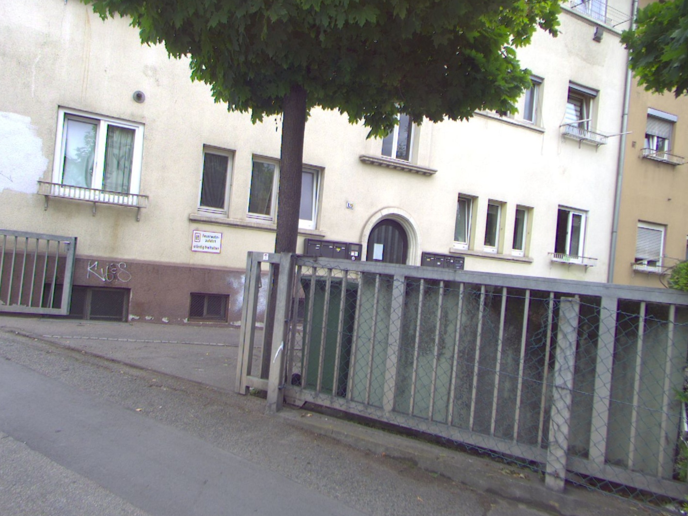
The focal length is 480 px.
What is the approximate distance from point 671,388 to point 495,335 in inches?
38.4

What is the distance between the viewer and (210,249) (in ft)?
25.9

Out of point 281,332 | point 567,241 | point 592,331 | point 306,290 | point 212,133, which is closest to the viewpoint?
point 592,331

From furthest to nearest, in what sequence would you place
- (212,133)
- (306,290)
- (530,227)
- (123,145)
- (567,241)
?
1. (567,241)
2. (530,227)
3. (212,133)
4. (123,145)
5. (306,290)

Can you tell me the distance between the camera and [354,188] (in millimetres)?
9171

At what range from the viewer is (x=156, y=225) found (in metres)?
7.49

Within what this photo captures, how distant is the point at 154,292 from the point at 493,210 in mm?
7637

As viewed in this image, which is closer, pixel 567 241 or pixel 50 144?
pixel 50 144

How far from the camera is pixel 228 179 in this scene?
8201 millimetres

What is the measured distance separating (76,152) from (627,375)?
7.47 m

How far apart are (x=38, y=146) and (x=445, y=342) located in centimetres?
644

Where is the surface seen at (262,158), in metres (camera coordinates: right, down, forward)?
(-1.45, -1.70, 8.41)

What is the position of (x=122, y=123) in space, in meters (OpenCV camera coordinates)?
(-3.45, -2.01, 7.26)

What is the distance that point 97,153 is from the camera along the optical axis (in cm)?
712

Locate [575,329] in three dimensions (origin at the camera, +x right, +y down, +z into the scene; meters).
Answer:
(1.35, 0.40, 2.88)

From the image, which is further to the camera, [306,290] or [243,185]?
[243,185]

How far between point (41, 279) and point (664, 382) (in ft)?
23.9

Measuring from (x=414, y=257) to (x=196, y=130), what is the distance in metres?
4.85

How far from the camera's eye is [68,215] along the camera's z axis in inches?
272

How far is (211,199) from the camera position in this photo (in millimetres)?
8167

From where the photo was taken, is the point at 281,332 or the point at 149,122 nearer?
the point at 149,122

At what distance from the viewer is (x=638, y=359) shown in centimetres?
296

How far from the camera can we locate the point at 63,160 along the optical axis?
6881 mm
